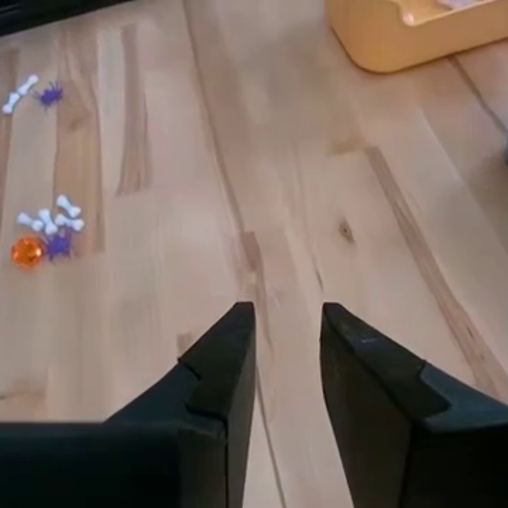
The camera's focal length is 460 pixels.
To push the yellow bin at (398, 34) off the farther of the photo's left and right edges, which side of it do I poke, left or right? -> right
If this photo were rotated a quarter turn clockwise, which part would the yellow bin at (398, 34) end up in, top or bottom? -> bottom
